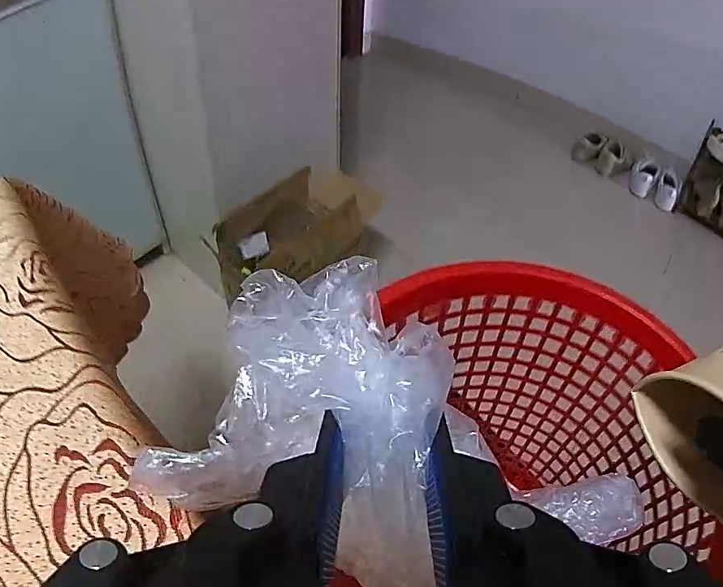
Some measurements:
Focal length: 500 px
1. Which sits further from the lens, point column 23, row 128 or point column 423, row 75?
Point column 423, row 75
2. Which sits further from the lens, point column 584, row 253 or point column 166, row 571?
Point column 584, row 253
3. Which sits further from the lens, point column 463, row 500 or point column 361, row 122?
Point column 361, row 122
4. Please report the distance between the lens and point column 23, row 146. Report lengths in centimetres.
74.1 cm
5. Between point column 361, row 122 and point column 584, row 253, what's the distance in centimetres?
88.0 cm
